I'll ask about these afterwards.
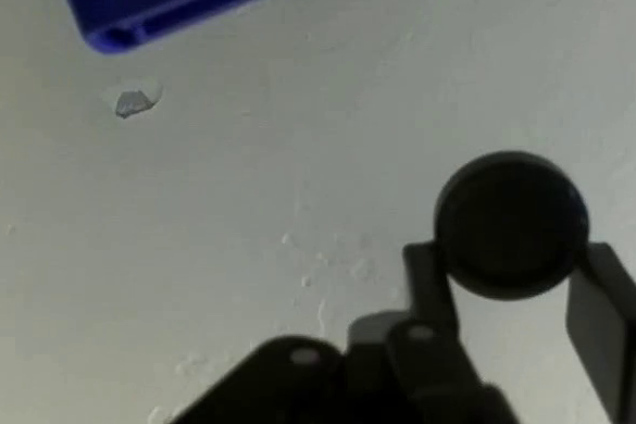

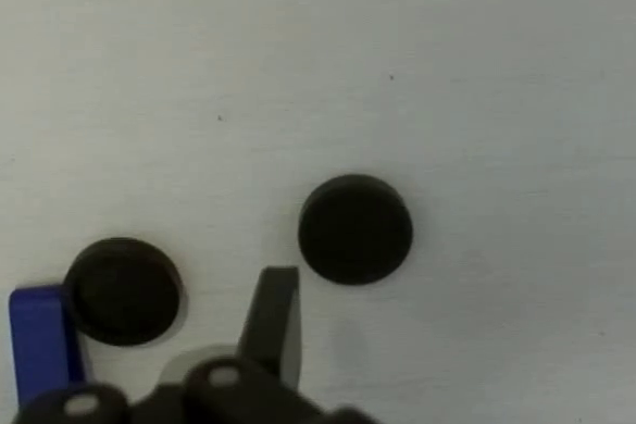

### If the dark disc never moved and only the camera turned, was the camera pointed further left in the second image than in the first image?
No.

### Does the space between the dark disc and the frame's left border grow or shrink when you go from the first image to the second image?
Shrink.

